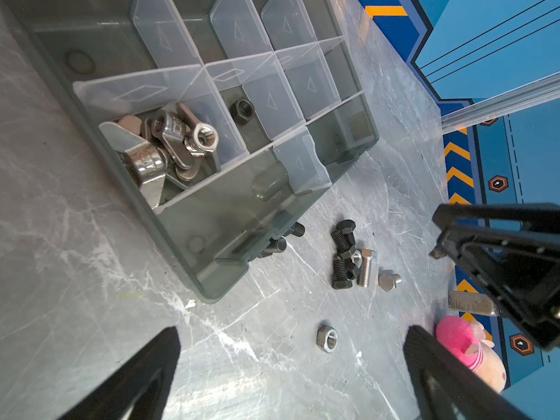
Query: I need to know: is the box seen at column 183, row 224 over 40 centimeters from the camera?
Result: No
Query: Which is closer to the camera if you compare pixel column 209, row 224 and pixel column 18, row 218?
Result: pixel column 18, row 218
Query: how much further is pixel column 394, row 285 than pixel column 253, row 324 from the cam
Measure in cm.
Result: 13.3
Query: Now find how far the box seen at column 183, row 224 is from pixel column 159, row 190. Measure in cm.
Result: 3.8
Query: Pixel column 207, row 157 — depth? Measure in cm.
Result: 19.4
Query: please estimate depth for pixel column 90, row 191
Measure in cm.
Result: 16.3
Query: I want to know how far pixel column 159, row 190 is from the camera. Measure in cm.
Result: 16.6
